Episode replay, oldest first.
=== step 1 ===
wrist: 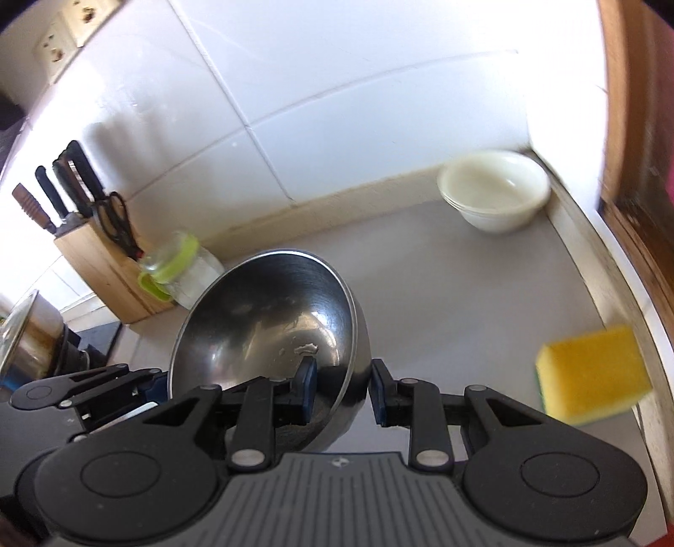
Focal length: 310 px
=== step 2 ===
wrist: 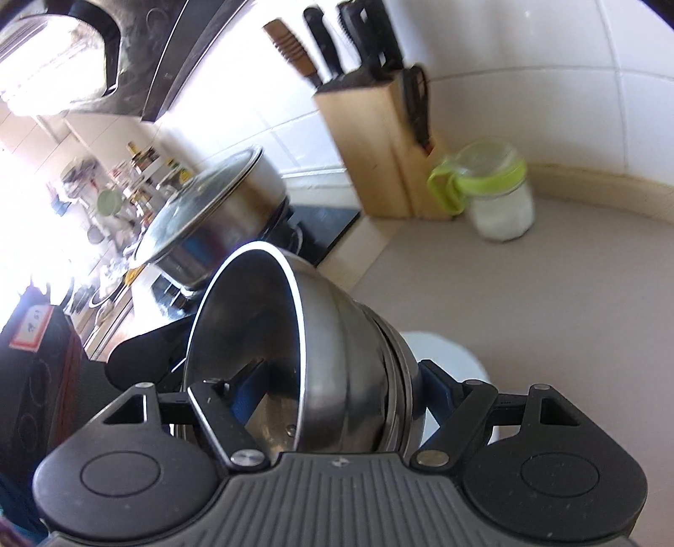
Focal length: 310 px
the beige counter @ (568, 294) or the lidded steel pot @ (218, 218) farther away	The lidded steel pot.
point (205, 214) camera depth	14.7 in.
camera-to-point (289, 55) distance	11.1 in.
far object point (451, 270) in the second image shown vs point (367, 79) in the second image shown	Point (451, 270) in the second image shown.
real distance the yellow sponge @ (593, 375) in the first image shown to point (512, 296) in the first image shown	4.4 in.
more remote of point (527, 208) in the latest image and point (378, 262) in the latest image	Point (378, 262) in the latest image.
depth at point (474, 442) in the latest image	2.5 in.
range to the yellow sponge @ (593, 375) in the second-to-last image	5.7 in.
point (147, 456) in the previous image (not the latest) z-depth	2.0 in.
